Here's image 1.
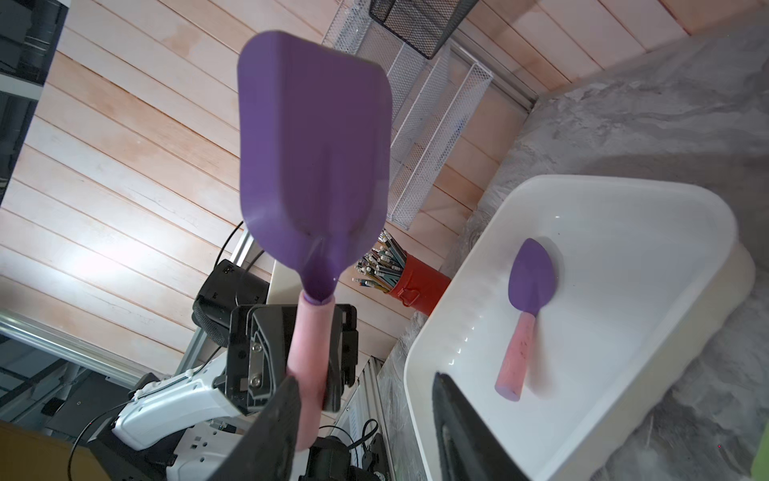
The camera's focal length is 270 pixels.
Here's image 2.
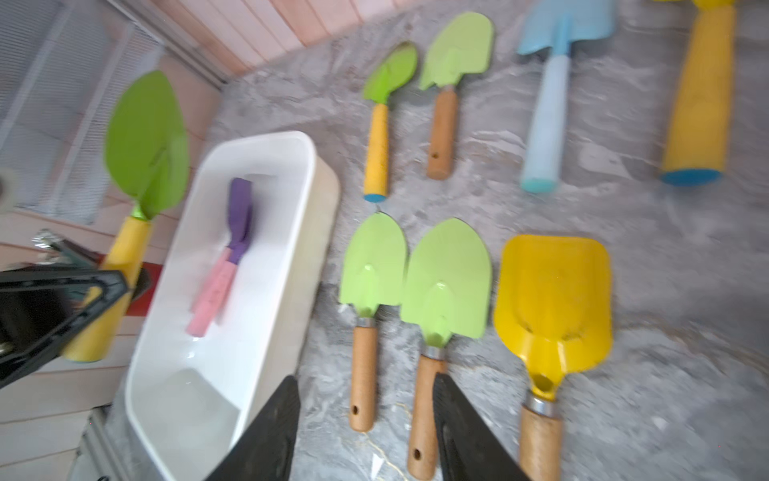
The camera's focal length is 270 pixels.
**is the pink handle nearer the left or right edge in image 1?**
right

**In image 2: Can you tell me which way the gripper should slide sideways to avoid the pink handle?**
right

